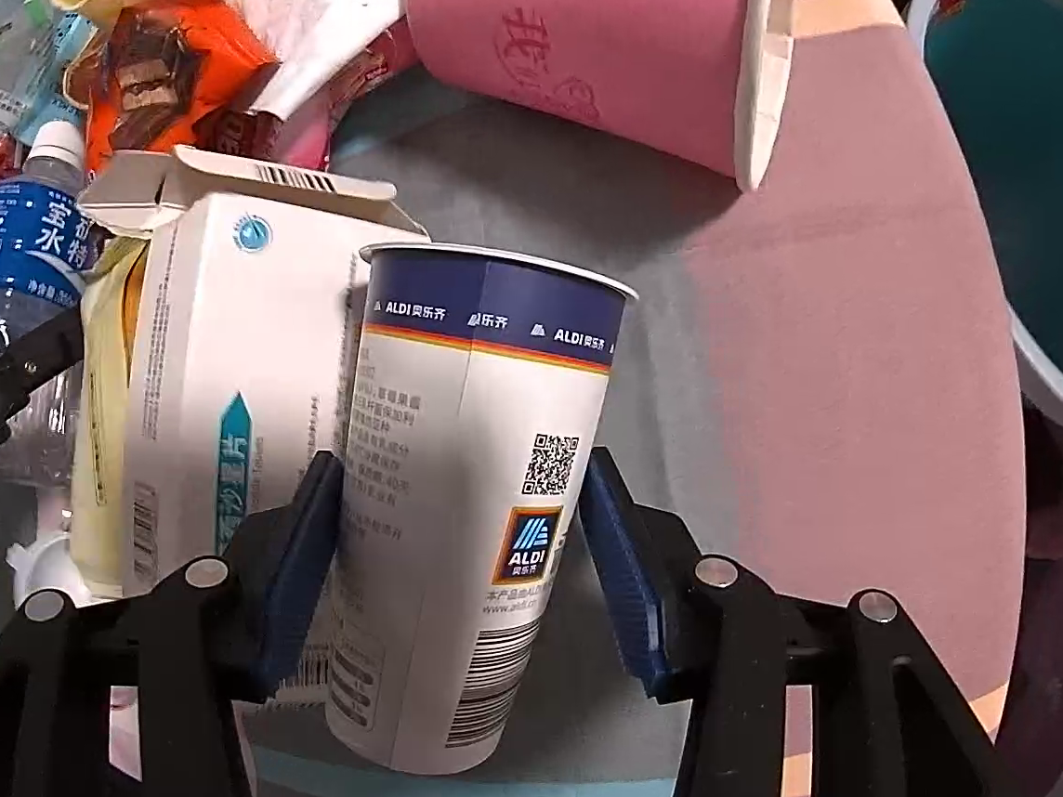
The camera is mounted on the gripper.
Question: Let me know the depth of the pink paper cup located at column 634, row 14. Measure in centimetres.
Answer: Roughly 9.1 cm.

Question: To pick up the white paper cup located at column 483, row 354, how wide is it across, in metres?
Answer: Roughly 0.040 m.

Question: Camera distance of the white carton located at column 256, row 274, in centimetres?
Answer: Roughly 11.9 cm.

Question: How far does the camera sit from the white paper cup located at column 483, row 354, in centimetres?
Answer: Roughly 8.9 cm.

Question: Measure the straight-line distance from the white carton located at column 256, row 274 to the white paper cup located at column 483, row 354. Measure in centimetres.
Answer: Roughly 5.8 cm.

